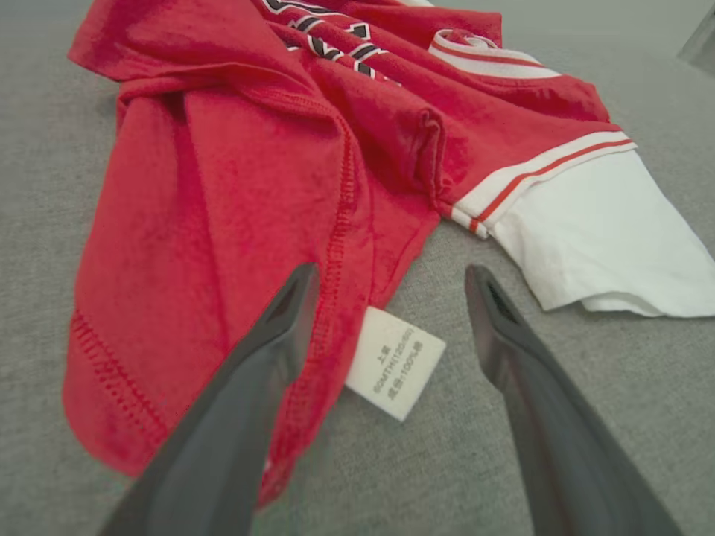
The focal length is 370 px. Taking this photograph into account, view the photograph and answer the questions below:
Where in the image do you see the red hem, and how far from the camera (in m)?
(115, 395), 0.107 m

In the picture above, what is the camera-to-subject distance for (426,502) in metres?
0.111

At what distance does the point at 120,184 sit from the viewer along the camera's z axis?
13.7 centimetres

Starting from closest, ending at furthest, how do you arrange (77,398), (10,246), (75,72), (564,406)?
(564,406) < (77,398) < (10,246) < (75,72)

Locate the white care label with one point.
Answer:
[395, 360]

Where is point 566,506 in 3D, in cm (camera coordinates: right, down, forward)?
(3.1, 3.6, 5.3)

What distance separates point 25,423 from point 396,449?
0.357 feet

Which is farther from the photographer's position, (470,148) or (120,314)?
(470,148)

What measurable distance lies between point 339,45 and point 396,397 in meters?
0.200

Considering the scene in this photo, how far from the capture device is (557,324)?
148 millimetres

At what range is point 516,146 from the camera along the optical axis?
0.201 metres

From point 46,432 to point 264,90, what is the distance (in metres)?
0.151

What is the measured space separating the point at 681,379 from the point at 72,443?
8.80 inches

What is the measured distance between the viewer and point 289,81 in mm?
165

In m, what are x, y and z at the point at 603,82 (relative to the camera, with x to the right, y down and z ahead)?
(0.230, -0.174, 0.315)

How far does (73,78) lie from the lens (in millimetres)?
203

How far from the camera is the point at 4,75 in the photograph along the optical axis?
0.199 metres

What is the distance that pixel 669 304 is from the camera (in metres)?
0.158

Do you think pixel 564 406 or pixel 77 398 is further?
pixel 77 398
